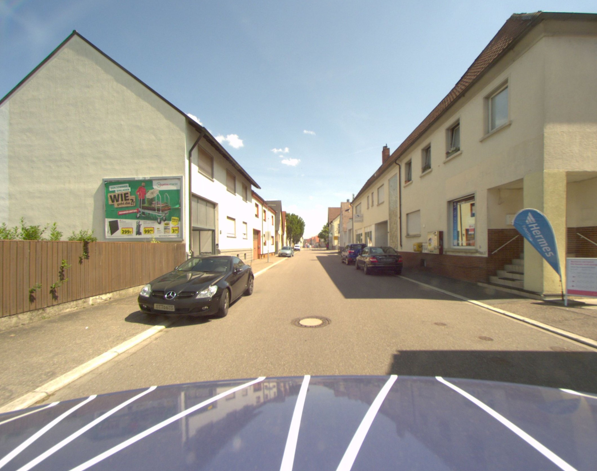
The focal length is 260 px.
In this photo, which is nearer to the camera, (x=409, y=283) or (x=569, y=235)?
(x=569, y=235)

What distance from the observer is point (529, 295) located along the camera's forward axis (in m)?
6.61

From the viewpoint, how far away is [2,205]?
12619mm

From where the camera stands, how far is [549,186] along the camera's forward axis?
6.22 metres

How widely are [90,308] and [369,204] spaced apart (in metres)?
22.6

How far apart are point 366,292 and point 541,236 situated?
482cm

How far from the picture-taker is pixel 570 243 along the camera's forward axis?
24.2 ft

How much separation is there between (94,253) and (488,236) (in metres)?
11.5

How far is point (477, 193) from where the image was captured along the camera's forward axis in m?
8.83

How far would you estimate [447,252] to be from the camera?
1061 cm

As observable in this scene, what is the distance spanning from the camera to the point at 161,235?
11.5 meters

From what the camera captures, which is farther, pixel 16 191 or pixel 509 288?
pixel 16 191

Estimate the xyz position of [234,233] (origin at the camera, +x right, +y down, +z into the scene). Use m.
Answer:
(-4.60, -0.11, 18.76)

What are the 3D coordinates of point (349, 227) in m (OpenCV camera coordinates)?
(7.57, -1.07, 37.46)

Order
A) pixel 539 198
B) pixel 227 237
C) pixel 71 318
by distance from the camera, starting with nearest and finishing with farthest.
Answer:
pixel 71 318 → pixel 539 198 → pixel 227 237

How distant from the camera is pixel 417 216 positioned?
1405 cm

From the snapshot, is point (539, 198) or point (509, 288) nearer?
point (539, 198)

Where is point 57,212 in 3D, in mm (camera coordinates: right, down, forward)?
(-11012, -1020, 12264)

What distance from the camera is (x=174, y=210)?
11.5 metres

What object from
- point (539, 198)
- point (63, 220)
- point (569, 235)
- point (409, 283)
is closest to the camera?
point (539, 198)

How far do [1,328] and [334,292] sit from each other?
7578mm

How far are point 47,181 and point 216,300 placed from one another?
12729mm

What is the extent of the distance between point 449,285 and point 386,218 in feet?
35.0
